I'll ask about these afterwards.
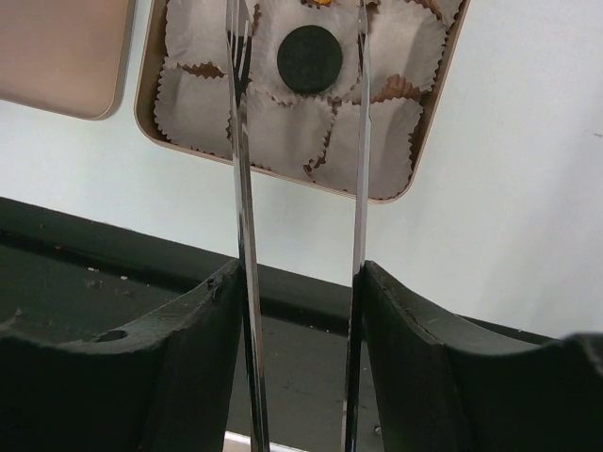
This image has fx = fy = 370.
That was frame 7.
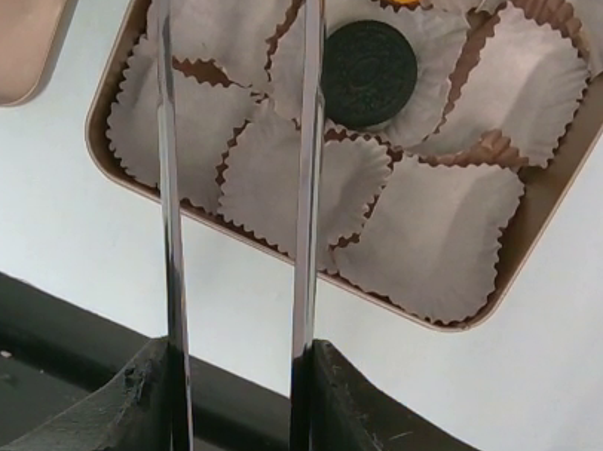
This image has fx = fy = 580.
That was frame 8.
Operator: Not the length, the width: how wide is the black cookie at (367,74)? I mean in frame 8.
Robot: 42 mm
